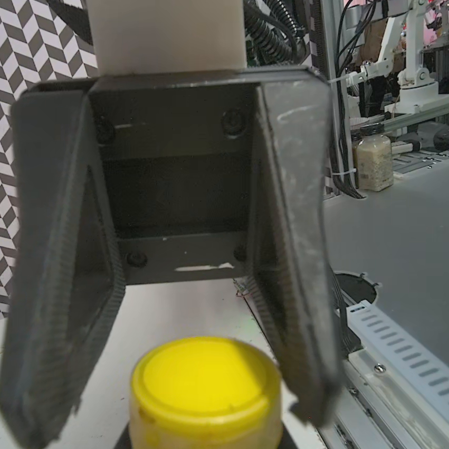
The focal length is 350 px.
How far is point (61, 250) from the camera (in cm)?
7.1
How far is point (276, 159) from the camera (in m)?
0.082
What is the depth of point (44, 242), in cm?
7.0
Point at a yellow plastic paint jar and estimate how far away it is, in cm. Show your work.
Position in the image: (206, 405)
Edge pixels: (129, 428), (281, 428)
Apparent size = 281 - 129 = 152 px
Physical size: about 3.0 cm
Depth = focal length * physical size / apparent size = 350 * 3.0 / 152 = 6.9 cm
